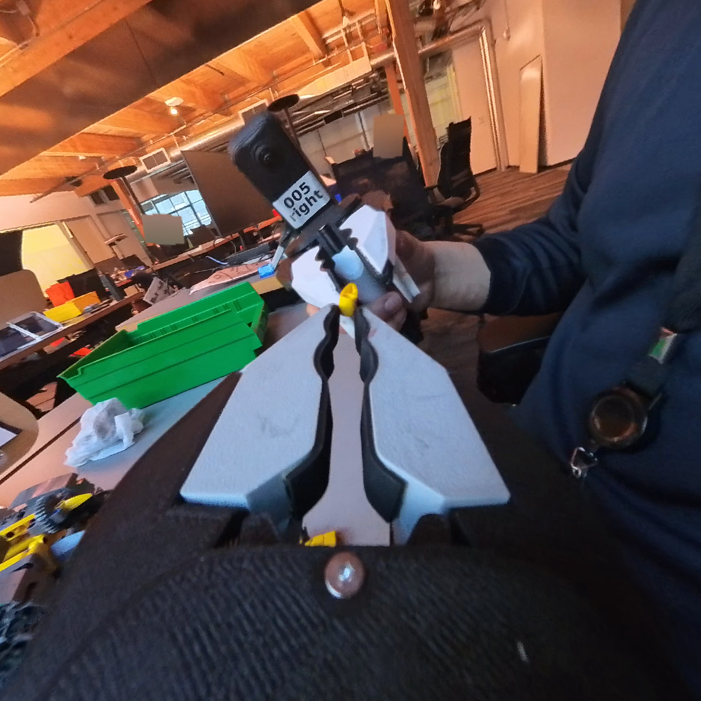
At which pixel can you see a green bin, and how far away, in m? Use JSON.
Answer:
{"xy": [166, 352], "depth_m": 0.514}

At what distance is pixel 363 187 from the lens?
1815 millimetres

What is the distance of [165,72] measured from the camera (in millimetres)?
3448

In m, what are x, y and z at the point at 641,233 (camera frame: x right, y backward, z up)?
(0.161, -0.184, 0.065)

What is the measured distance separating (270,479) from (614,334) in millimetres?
221

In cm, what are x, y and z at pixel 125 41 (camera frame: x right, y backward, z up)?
(-230.9, -332.6, 318.6)

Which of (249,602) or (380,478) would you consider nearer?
(249,602)

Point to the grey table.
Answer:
(36, 456)

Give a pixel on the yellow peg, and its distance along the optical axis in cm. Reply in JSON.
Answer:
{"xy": [347, 298], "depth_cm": 13.9}

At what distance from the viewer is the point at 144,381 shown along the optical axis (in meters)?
0.530

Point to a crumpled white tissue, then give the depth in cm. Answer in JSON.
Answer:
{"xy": [103, 430], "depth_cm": 45.0}

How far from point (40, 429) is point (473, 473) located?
0.846 meters

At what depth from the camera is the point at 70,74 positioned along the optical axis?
3.521 m

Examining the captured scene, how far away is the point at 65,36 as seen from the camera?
328.4 centimetres

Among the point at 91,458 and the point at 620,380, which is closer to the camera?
the point at 620,380

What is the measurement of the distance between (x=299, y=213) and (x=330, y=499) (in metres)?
0.230

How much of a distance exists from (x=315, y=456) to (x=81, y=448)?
20.13 inches

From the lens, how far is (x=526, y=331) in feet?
1.439

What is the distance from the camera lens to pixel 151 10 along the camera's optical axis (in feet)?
10.431

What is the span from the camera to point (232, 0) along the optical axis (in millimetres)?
3100

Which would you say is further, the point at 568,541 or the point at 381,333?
the point at 381,333
